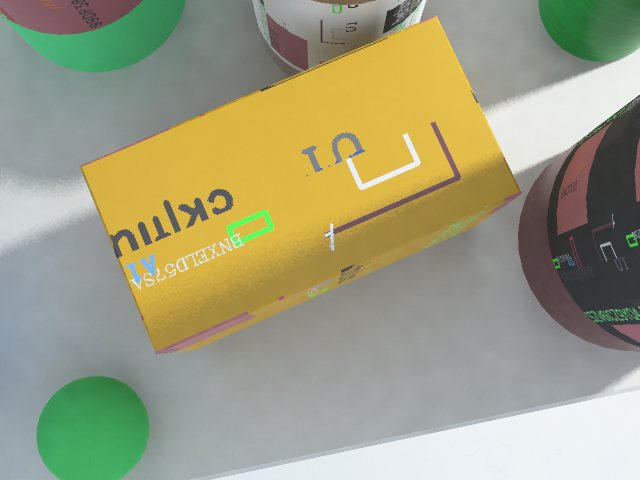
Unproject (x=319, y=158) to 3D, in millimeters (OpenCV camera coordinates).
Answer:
(0, -25, 236)

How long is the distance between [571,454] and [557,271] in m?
0.908

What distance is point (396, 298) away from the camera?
1.000 feet

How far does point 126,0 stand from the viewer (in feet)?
0.887

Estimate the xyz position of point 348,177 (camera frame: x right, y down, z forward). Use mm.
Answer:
(9, -19, 235)

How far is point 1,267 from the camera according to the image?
30.7 cm

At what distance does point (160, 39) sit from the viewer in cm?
31.3

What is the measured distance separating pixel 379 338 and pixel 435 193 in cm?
8.8

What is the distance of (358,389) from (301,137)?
11.3 cm

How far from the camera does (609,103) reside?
0.315 meters

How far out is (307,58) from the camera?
0.283m

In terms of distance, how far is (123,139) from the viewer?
31.3 centimetres

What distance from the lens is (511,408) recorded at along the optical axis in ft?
0.982

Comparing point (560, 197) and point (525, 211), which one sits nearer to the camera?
point (560, 197)

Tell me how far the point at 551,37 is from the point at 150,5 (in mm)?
164

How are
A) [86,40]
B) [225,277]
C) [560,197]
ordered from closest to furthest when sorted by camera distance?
[225,277]
[560,197]
[86,40]

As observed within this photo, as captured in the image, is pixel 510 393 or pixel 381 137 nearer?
pixel 381 137
